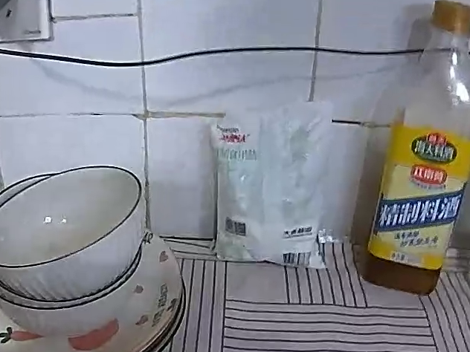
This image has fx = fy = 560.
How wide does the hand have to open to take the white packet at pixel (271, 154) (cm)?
~9.4 centimetres

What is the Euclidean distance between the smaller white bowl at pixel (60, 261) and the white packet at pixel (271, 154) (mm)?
~213 millimetres

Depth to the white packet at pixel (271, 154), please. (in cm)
~46.2 centimetres

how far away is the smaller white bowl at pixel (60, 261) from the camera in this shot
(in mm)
~340 millimetres

